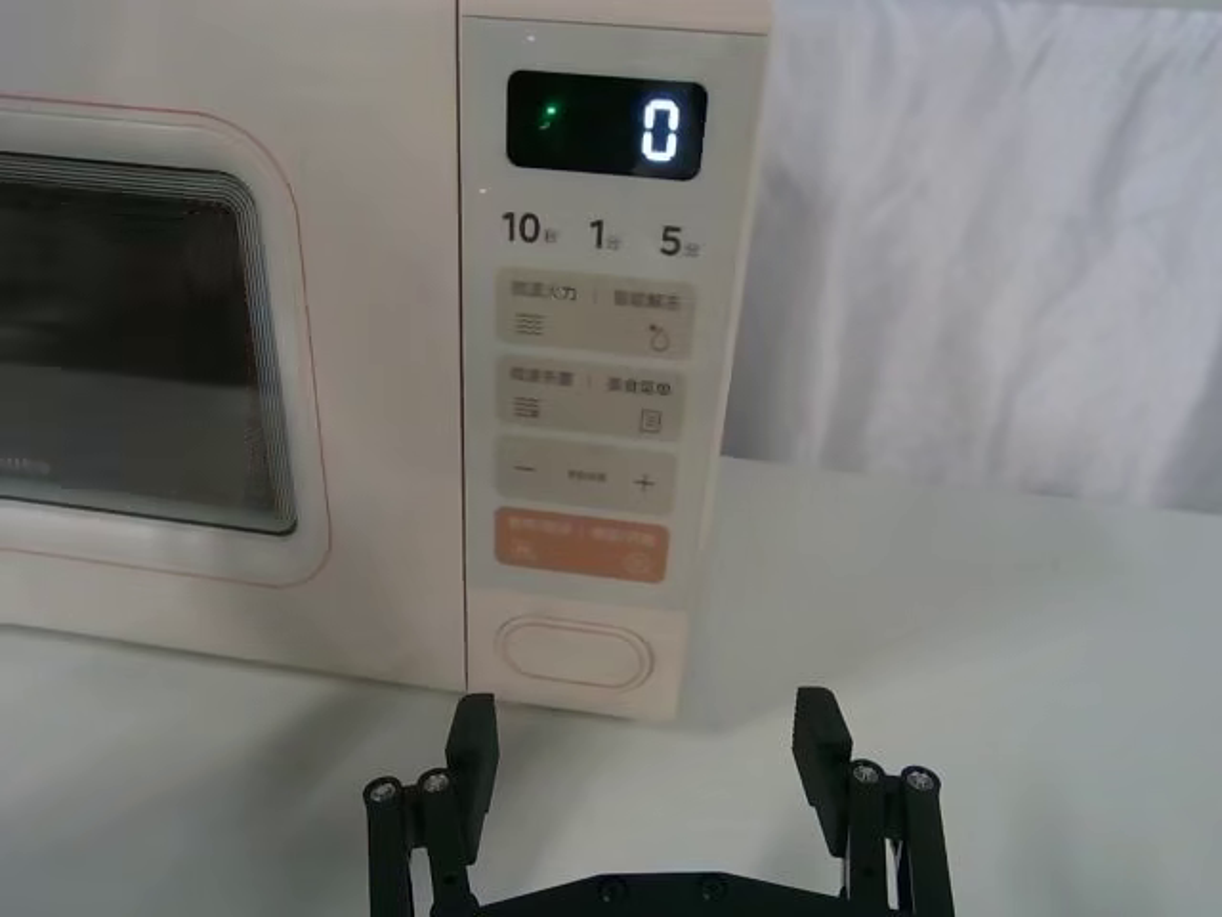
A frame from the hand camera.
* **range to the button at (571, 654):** 27.4 cm
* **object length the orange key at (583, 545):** 5.9 cm
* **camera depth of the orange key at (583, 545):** 25.2 cm
